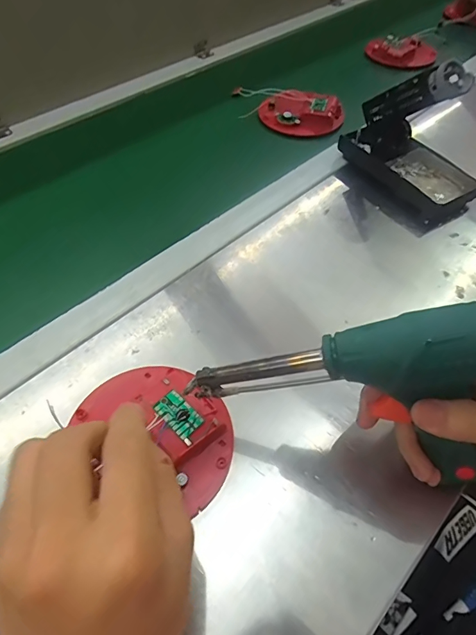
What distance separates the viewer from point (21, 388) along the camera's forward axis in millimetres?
346

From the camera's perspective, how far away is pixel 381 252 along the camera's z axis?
0.447m

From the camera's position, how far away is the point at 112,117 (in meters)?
0.761

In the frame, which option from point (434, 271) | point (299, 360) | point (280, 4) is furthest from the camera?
point (280, 4)

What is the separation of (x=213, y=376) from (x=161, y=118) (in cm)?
67.9

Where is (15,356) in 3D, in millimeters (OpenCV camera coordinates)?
(-190, 33, 362)

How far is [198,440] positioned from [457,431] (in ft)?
0.541

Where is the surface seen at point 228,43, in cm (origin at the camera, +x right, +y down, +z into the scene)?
(-2.8, -81.8, 126.1)

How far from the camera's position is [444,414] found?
0.773 feet

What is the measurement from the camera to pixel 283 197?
547 millimetres

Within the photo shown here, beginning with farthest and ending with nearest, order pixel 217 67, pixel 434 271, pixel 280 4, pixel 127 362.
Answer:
1. pixel 280 4
2. pixel 217 67
3. pixel 434 271
4. pixel 127 362

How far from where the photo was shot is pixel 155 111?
0.785 meters

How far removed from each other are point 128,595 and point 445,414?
182 mm

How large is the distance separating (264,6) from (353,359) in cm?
122.9

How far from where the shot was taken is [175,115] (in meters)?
0.794

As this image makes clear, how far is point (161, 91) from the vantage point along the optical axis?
2.517 ft

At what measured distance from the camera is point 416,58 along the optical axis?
0.776 m

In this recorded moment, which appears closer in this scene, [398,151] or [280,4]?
[398,151]

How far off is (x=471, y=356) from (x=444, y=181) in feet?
1.279

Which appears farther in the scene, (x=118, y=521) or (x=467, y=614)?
(x=467, y=614)

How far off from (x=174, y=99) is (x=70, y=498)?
30.54 inches

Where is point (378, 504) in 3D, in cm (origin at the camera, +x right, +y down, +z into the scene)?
(13.6, 18.1, 41.0)

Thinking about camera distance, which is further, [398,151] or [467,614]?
[398,151]
